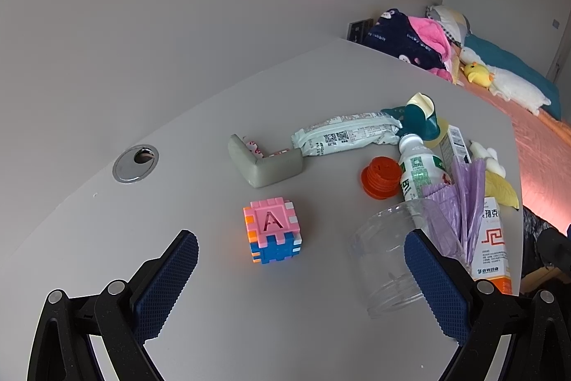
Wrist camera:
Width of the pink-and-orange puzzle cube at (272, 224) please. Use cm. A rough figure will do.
4 centimeters, roughly.
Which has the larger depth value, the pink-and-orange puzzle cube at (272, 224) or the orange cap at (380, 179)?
My answer is the orange cap.
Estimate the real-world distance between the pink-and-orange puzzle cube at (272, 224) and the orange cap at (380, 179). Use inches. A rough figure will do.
That's roughly 5 inches.
